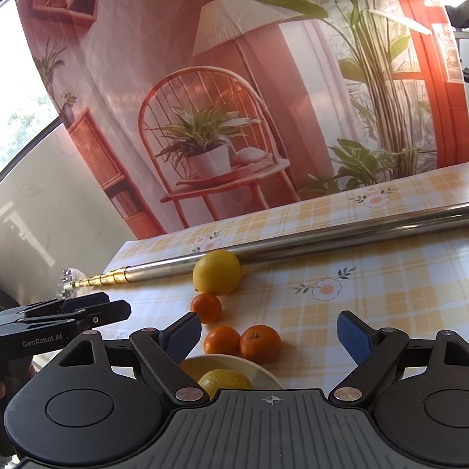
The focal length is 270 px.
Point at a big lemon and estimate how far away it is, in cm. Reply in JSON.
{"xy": [218, 271], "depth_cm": 29.8}
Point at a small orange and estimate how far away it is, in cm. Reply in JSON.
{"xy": [260, 342], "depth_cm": 22.3}
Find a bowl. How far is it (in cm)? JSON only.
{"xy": [196, 367], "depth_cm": 23.2}
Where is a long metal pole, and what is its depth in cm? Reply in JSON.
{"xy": [461, 215], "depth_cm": 24.0}
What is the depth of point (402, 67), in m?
0.437
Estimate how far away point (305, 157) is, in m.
0.679
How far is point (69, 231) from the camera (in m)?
1.079
